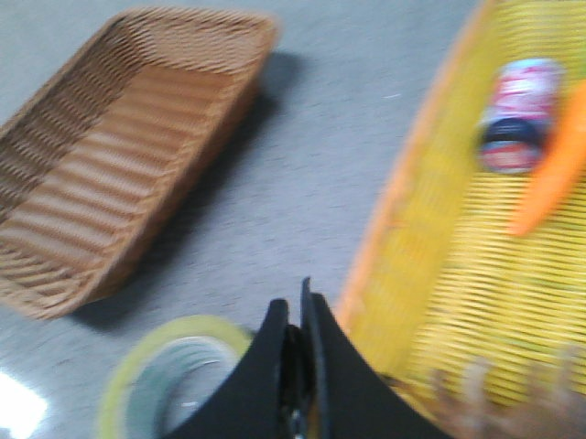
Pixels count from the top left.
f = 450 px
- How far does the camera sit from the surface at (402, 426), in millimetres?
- Depth: 63 mm.
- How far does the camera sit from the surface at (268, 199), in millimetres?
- Depth: 416 mm.
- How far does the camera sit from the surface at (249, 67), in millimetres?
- Depth: 423 mm.
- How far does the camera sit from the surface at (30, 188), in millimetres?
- Depth: 491 mm.
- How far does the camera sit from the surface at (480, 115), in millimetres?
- Depth: 365 mm.
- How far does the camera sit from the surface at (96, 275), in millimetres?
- Depth: 334 mm.
